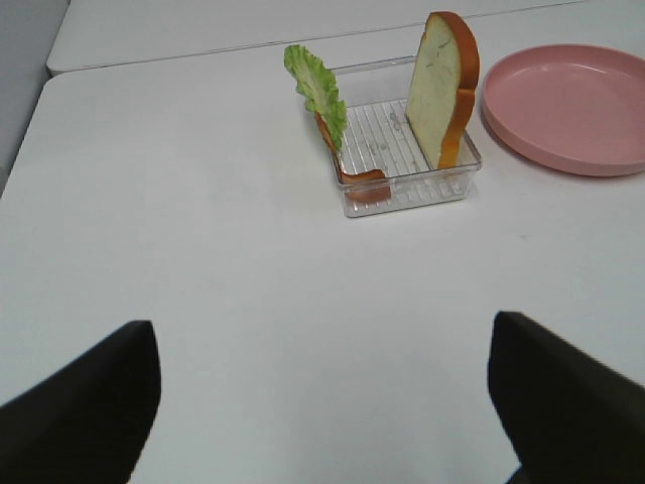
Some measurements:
hand lined up w/ the tray near [379, 141] to within 0.038 metres? Write 1 for yes and 0 for no.
0

What is the depth gap between the gripper fingertips and the lettuce near [316, 81], along the approach direction only?
Something like 0.435 metres.

I'd like to know the vertical offset, gripper frame, from my fingers' line to the lettuce near [316, 81].
0.024 metres up.

How far must the jaws travel forward to reach the level of the tray near [379, 141]?
Looks like 0.442 metres.

